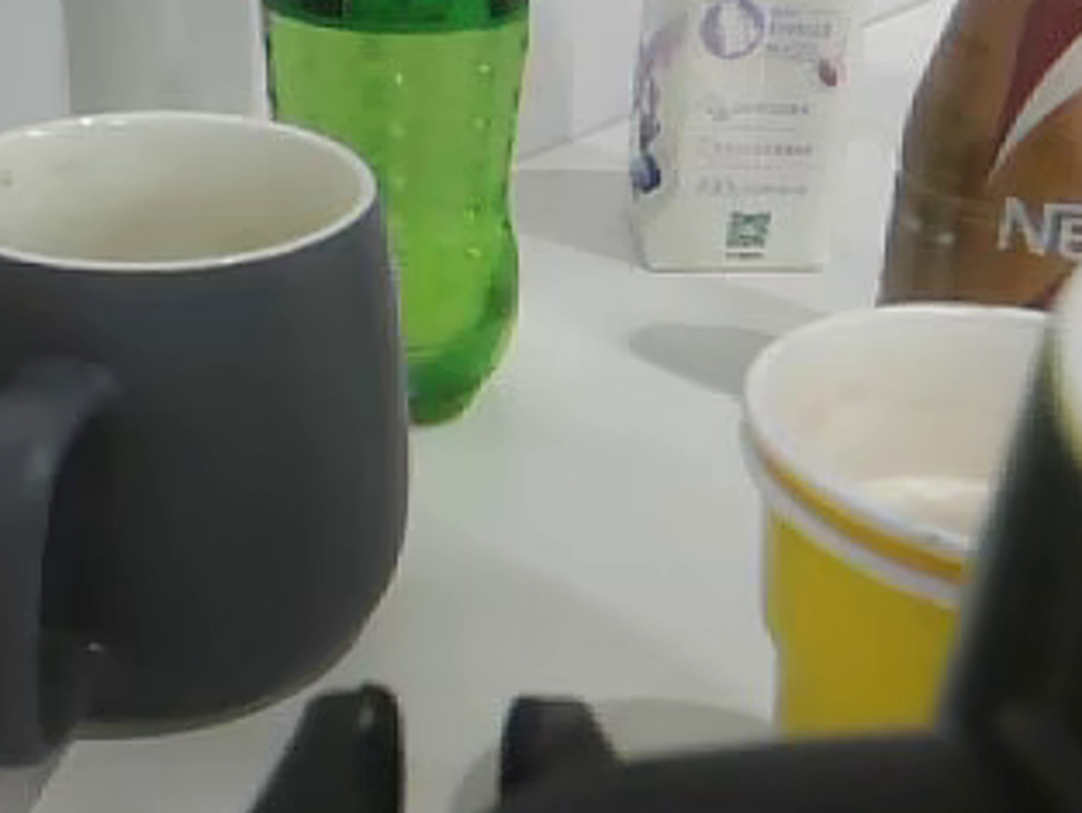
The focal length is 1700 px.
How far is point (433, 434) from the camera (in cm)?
39.0
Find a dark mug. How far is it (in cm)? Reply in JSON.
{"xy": [157, 409], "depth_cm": 26.3}
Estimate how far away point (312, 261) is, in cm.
27.4
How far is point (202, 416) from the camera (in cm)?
26.7
